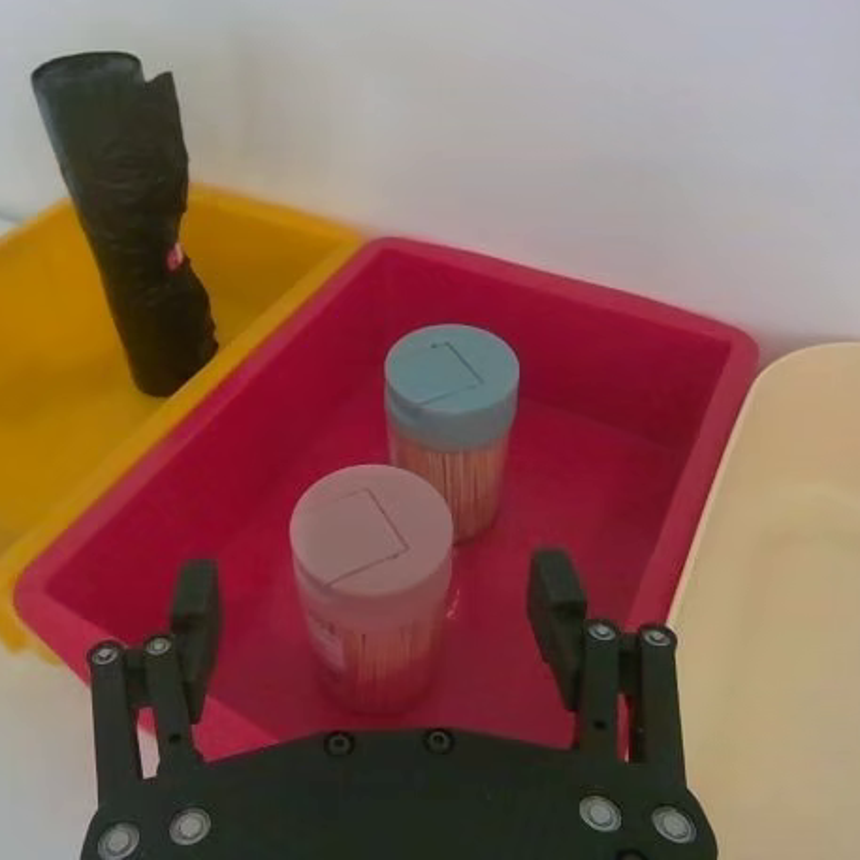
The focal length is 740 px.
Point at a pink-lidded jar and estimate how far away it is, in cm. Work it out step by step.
Position in the image: (369, 529)
Endpoints: (300, 589), (446, 589)
Size in the image = 446 - 300 = 146 px
Real size: about 4.6 cm
Depth = focal length * real size / size in the image = 740 * 4.6 / 146 = 23.3 cm
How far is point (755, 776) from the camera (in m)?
0.249
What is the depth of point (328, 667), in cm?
25.6
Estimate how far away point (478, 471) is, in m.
0.292
